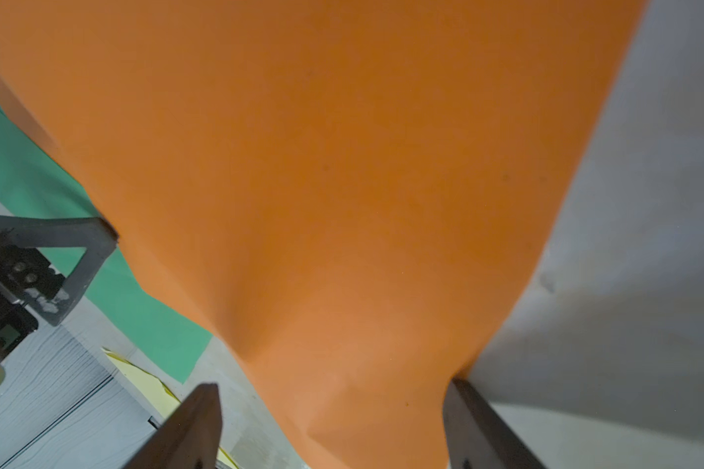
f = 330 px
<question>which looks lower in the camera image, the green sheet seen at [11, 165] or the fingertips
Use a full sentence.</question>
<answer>In the camera image, the fingertips appear lower than the green sheet seen at [11, 165].</answer>
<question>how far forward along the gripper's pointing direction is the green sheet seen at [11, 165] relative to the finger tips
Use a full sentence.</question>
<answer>Only counting the approach direction, the green sheet seen at [11, 165] is forward of the fingertip plane by 14.4cm.</answer>
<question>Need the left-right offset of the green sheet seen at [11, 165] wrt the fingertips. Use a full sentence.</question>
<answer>In the left-right direction, the green sheet seen at [11, 165] is displaced from the claw by 22.0cm left.</answer>
